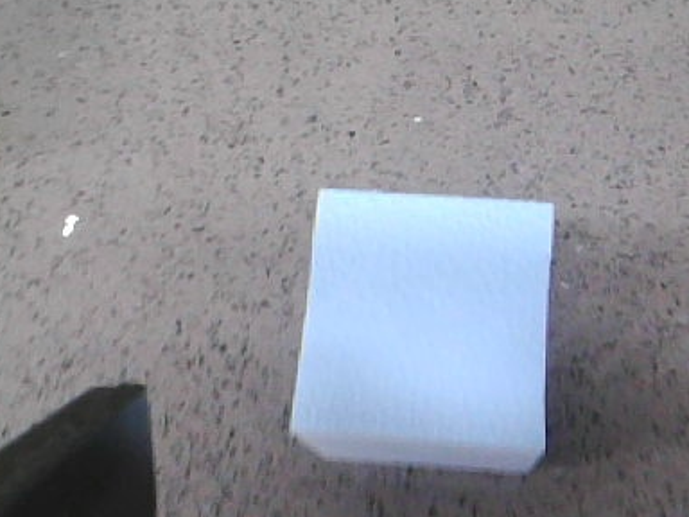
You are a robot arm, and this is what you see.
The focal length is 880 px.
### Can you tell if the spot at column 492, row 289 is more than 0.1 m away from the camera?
yes

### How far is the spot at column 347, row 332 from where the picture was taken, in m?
The spot at column 347, row 332 sits about 0.21 m away.

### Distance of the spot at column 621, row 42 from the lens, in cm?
I'd say 30 cm.

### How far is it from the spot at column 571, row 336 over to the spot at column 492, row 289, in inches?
The distance is about 3 in.

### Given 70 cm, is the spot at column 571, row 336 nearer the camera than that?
yes

